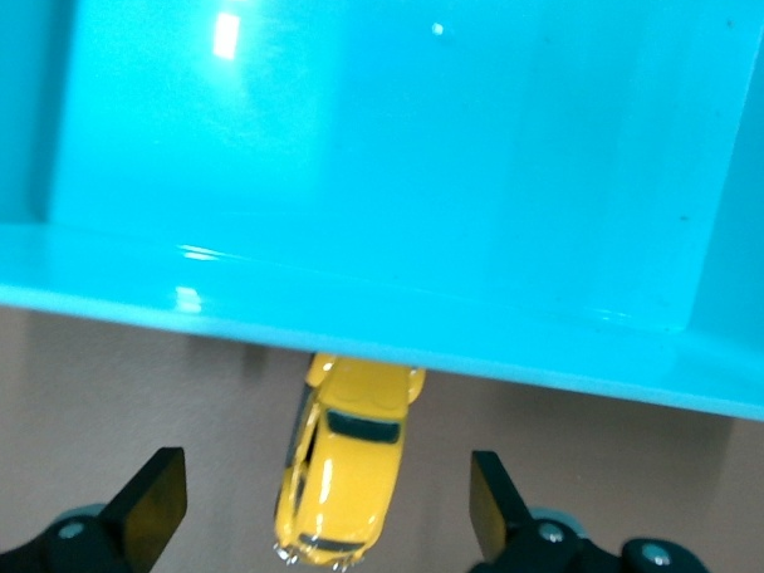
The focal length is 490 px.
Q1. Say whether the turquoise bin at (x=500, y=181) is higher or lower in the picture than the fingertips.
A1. higher

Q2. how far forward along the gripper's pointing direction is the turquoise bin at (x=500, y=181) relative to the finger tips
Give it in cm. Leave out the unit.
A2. 6.5

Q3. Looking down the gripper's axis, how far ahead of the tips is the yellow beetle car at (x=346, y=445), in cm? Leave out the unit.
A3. 2.3

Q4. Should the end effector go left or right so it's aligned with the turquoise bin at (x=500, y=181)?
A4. right

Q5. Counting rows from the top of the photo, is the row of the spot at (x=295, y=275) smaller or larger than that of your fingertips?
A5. smaller

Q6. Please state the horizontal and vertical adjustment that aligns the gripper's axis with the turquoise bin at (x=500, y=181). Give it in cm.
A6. 7.2 to the right, 9.9 up

